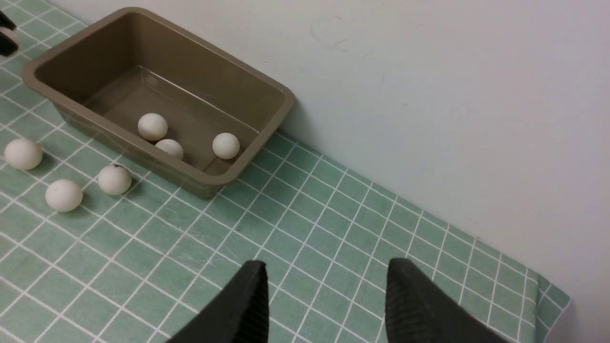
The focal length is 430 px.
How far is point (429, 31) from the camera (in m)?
0.519
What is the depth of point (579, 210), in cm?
60.6
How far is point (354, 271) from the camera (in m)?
0.615
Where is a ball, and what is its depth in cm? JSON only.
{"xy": [22, 150], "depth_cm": 53.2}
